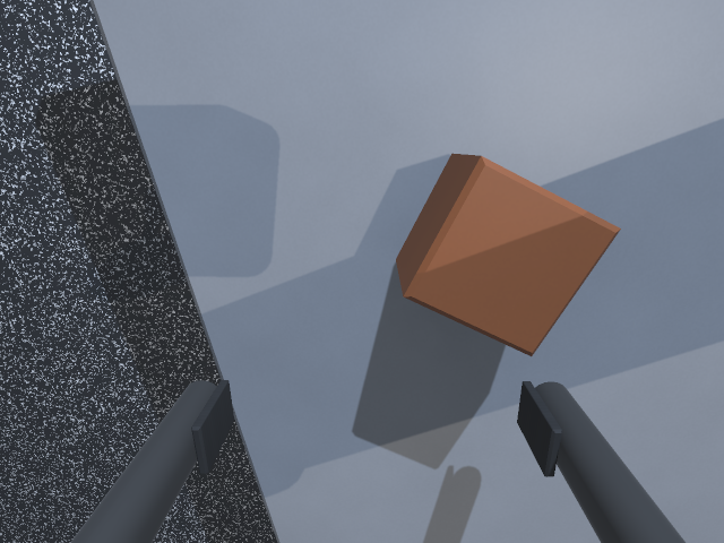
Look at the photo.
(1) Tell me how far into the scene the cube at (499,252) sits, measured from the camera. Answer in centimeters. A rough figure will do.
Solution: 8cm
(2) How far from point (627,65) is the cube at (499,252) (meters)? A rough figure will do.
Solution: 0.06m
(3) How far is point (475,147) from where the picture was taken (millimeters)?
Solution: 103mm
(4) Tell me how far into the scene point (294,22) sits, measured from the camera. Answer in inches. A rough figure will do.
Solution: 4in
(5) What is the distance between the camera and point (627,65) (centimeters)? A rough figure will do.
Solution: 10cm
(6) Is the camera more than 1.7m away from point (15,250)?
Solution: No
